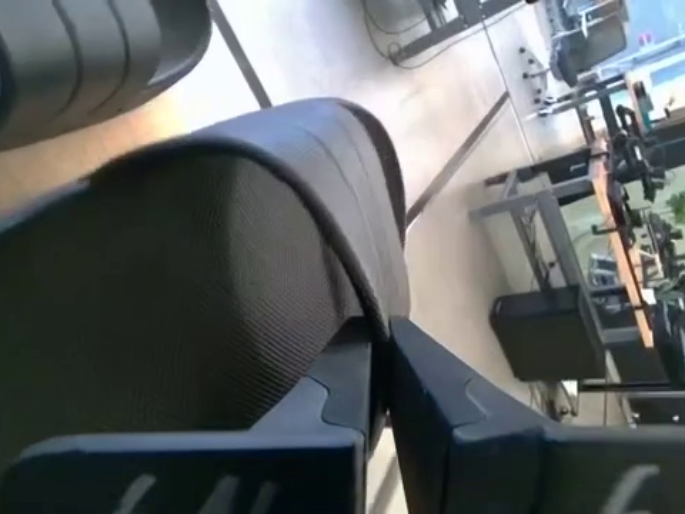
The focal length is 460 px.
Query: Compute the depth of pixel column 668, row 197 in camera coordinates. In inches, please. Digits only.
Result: 144
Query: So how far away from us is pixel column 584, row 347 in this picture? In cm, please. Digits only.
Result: 344
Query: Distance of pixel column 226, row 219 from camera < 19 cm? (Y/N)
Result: Y
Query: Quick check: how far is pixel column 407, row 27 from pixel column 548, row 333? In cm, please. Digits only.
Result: 238
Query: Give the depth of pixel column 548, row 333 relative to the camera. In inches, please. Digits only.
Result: 136
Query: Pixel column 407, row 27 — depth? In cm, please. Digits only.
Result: 300
